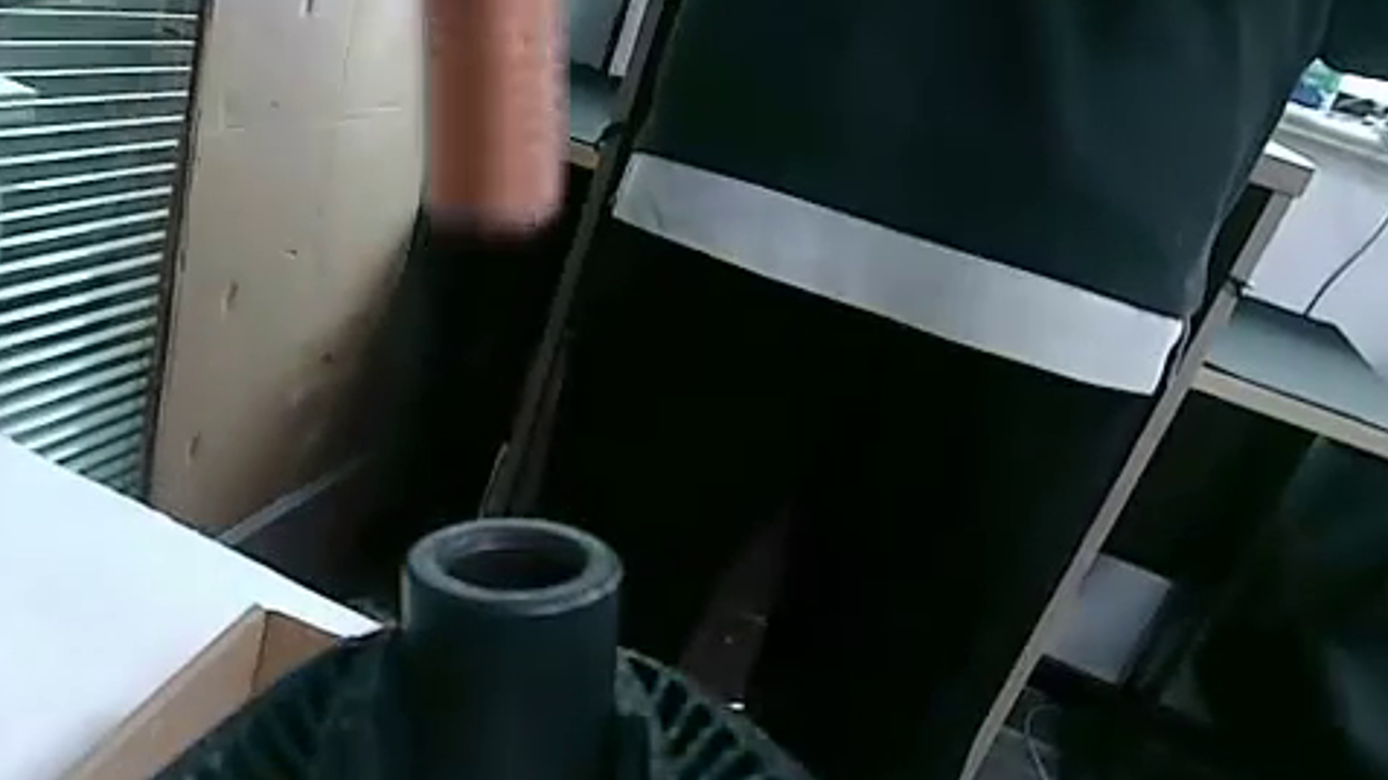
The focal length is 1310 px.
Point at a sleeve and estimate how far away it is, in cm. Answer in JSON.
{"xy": [516, 729], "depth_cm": 12.6}
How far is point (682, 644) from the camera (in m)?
1.103
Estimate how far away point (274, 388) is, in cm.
143.6
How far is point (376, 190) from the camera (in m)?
1.484
